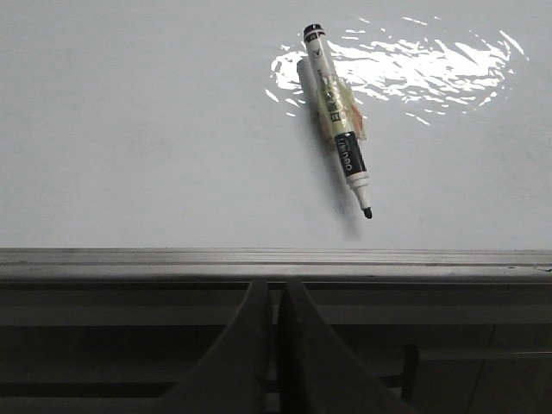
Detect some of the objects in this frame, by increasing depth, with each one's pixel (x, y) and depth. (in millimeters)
clear plastic tape: [339, 113], 279 mm
white black marker: [334, 105], 280 mm

